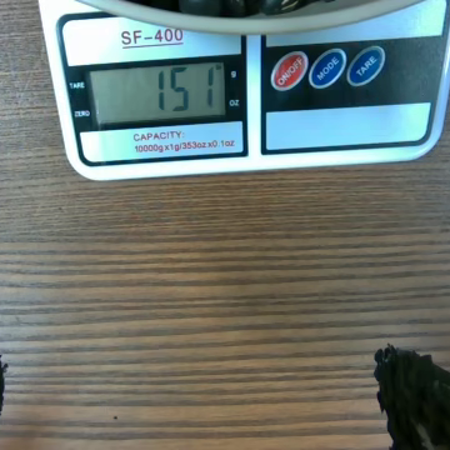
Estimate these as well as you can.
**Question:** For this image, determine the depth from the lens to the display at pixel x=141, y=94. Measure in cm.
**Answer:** 15.5

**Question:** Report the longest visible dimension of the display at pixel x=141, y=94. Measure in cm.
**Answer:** 5.0

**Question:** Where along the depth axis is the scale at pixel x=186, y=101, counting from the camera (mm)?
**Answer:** 157

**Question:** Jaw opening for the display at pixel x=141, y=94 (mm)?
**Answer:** 19

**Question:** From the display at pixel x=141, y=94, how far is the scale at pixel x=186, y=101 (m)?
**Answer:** 0.017

